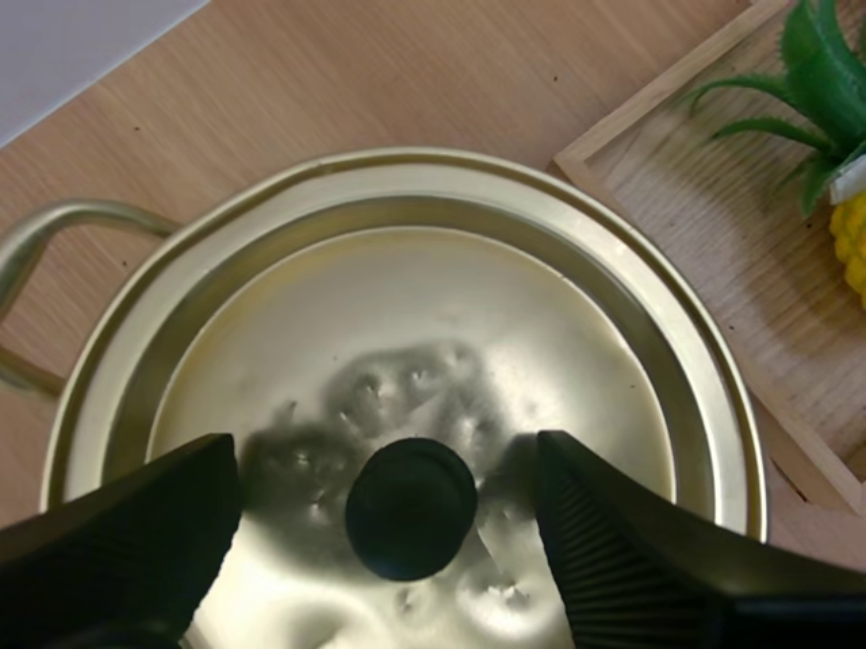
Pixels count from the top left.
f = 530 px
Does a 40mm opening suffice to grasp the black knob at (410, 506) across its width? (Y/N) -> Y
